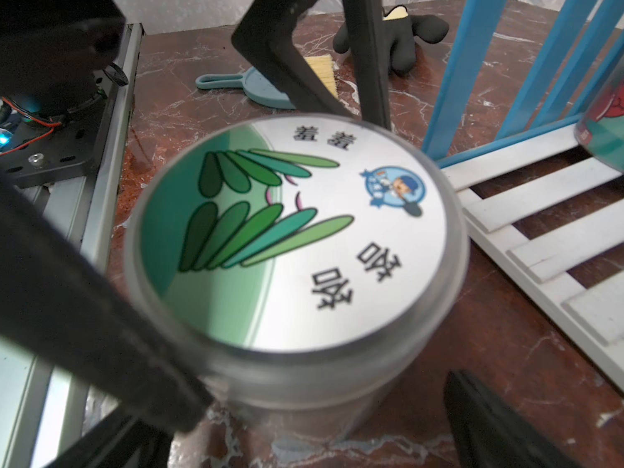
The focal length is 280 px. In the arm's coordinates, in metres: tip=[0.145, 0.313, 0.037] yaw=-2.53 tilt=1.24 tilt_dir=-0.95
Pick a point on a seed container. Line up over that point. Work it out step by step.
Seed container: at (294, 237)
Going straight down, the gripper lands at: (313, 380)
Gap right in the image ≈ -0.003 m
Gap up in the image ≈ 0.011 m
Image right, in the arm's axes = (cos(yaw), sin(yaw)) = (cos(-2.53), sin(-2.53)) = (-0.819, -0.574)
Image up, in the arm's axes = (-sin(yaw), cos(yaw)) = (0.574, -0.819)
Move = gap right × image right + gap up × image up = -0.003 × (-0.819, -0.574) + 0.011 × (0.574, -0.819) = (0.009, -0.007) m
Target = tip + move = (0.145, 0.313) + (0.009, -0.007) = (0.154, 0.306) m
Distance to move = √(0.009² + (-0.007)²) = 0.011 m
Lined up to begin with (within 0.02 m)? 0.011 < 0.02, so yes
